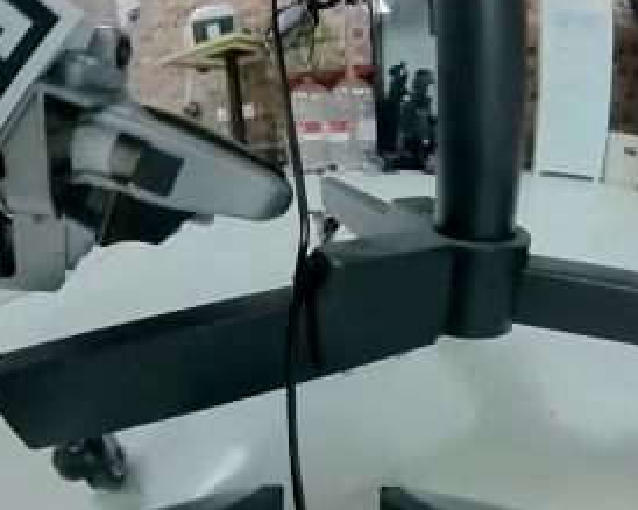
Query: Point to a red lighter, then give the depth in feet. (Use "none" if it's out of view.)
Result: none
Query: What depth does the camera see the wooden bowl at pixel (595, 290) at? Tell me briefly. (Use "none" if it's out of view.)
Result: none
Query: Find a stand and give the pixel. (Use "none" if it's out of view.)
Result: (476, 78)
